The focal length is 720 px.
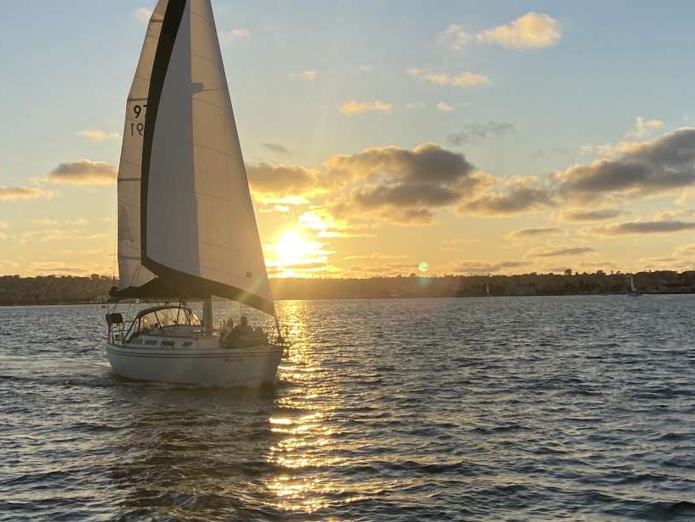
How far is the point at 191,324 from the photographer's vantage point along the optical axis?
1362 inches

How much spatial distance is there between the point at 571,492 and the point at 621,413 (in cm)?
1074

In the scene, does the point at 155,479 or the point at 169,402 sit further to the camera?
the point at 169,402

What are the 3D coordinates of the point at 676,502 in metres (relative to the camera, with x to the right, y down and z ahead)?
(6.82, 5.01, 14.81)

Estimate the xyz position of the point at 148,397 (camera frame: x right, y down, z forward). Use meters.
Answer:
(-8.06, 5.50, 28.96)

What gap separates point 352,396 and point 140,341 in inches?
387

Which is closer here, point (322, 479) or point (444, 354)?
point (322, 479)

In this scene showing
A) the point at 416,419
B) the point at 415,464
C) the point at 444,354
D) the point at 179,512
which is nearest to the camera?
the point at 179,512

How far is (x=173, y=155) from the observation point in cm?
3024

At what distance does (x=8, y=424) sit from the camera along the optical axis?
24261mm

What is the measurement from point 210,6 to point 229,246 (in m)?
10.6

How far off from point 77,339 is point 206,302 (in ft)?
151

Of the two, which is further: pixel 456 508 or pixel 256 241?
pixel 256 241

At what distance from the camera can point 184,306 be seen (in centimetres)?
3404

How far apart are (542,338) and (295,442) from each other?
159 ft

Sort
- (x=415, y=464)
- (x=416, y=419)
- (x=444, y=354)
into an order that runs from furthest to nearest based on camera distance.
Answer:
(x=444, y=354), (x=416, y=419), (x=415, y=464)

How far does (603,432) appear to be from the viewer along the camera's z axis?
71.4 feet

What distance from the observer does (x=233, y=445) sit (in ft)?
67.2

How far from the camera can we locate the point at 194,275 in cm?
3032

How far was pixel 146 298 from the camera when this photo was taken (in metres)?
34.3

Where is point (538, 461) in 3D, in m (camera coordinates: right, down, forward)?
(4.87, 5.10, 18.21)

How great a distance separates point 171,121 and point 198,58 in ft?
9.77

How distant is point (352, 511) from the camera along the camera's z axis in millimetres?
14296
